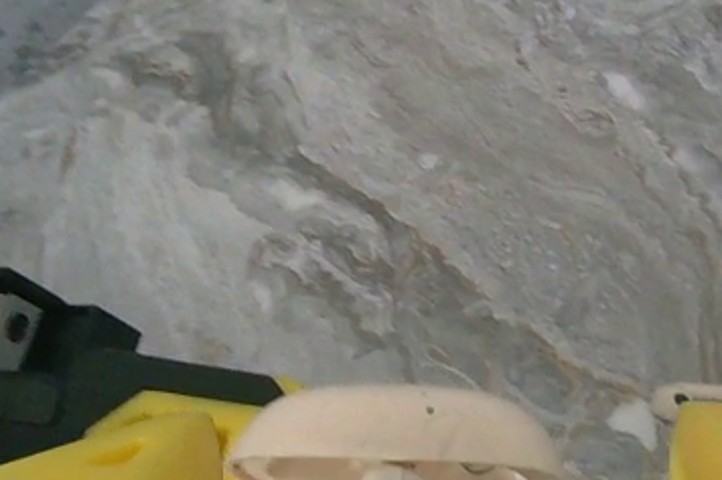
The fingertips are 250 millimetres off the counter.
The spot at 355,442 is 232 millimetres above the counter.
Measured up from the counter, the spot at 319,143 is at 0 millimetres.
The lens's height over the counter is 342 millimetres.
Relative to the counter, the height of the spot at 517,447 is 223 millimetres.
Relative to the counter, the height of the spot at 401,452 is 230 millimetres.
